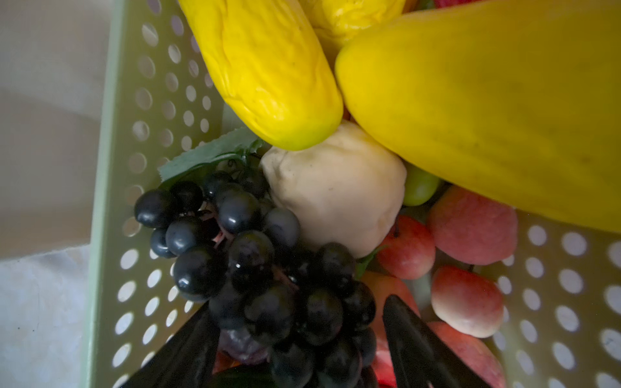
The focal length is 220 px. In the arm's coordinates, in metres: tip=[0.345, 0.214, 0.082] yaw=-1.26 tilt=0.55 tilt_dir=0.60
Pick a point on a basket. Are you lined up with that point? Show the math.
Basket: at (555, 345)
Where the gripper would land: (299, 308)
Error right in the picture ≈ 0.111 m
Error up in the picture ≈ -0.016 m
Picture right, in the arm's axes = (cos(yaw), sin(yaw)) = (cos(-1.26), sin(-1.26)) = (0.306, -0.952)
Picture up, in the arm's axes = (-sin(yaw), cos(yaw)) = (0.952, 0.306)
Move = error right · picture right + error up · picture up = 0.111 · (0.306, -0.952) + (-0.016) · (0.952, 0.306) = (0.019, -0.111) m
Goal = tip + move = (0.345, 0.214) + (0.019, -0.111) = (0.364, 0.103) m
Distance to move = √(0.019² + (-0.111)²) = 0.113 m
Lined up (within 0.02 m)? 0.113 ≥ 0.02, so no
